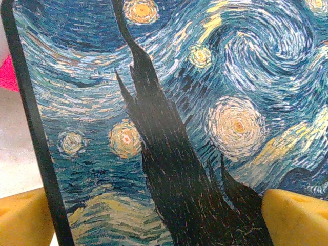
I'm trying to aim at the box lid at x=205, y=102 — tell me the sideways and up/down shift. Report lengths in mm. Reply in plain English. -> Needs 20 mm to the right and 39 mm up to point at the box lid at x=205, y=102.
how far in front of the tool tip is the box lid at x=205, y=102, along the approach
Report lengths in mm. Reply in plain English. -> 21 mm in the pointing direction.
